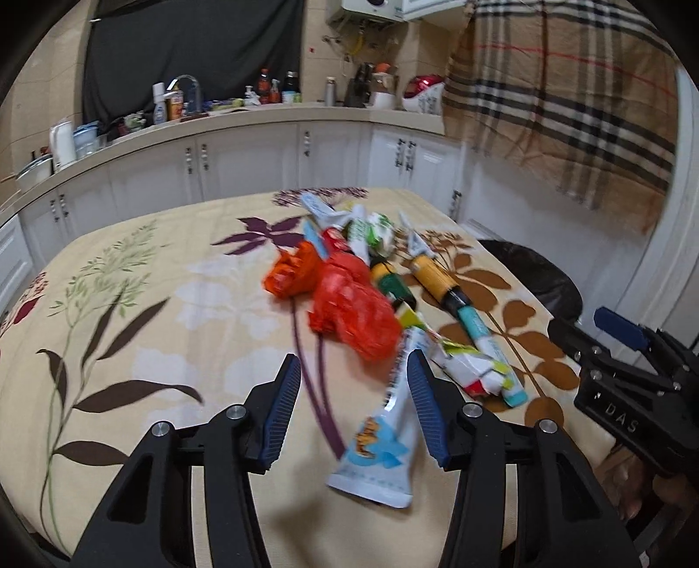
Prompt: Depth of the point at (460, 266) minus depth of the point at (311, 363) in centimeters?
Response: 10.5 cm

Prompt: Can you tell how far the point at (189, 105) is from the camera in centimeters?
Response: 102.8 cm

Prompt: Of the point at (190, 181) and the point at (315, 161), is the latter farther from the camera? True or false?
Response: true

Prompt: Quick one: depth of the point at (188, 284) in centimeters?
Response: 23.0 cm

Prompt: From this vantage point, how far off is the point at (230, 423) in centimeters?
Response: 6.8 cm

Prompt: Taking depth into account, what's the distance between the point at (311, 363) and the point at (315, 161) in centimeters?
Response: 112.7 cm

